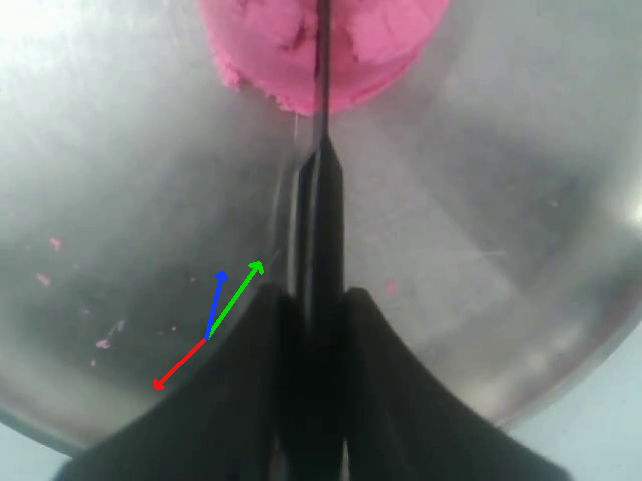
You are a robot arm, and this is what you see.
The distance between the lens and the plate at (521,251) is 15 centimetres.
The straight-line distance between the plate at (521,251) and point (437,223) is 3 centimetres.
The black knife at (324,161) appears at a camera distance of 11 centimetres.
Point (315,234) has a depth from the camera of 10 centimetres.
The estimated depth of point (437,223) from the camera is 14 centimetres.
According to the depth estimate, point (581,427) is 15 centimetres from the camera.
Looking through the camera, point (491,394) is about 14 centimetres away.
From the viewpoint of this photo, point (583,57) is 15 centimetres away.
